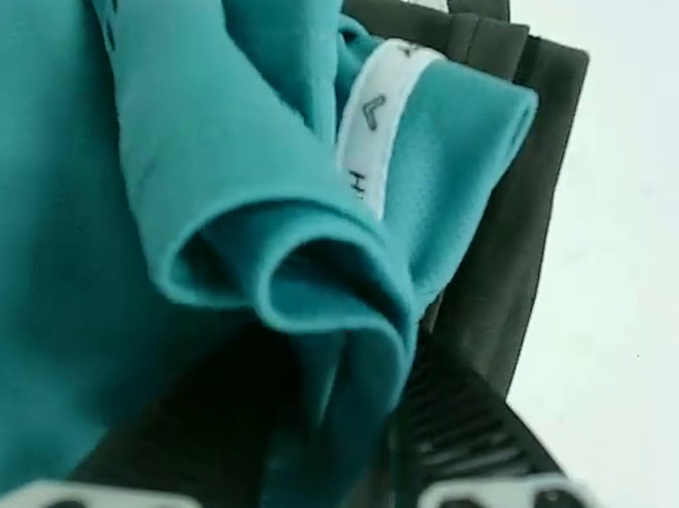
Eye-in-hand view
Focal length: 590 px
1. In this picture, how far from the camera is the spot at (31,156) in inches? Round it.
5
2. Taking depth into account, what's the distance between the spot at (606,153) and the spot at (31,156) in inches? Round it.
8
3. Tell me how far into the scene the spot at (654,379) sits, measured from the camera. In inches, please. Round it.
10
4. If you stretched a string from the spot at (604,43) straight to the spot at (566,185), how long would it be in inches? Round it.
2
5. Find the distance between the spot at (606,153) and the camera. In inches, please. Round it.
9
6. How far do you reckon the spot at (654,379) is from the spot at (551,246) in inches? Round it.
3
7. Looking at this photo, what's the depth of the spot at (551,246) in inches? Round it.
9
